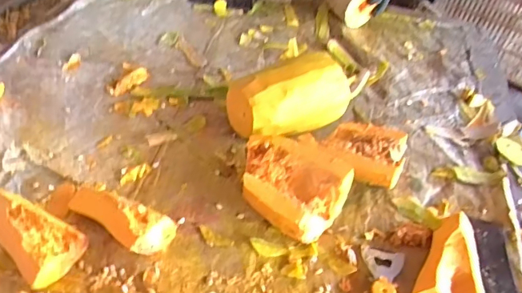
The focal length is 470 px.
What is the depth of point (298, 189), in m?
0.648
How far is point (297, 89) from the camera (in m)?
0.734
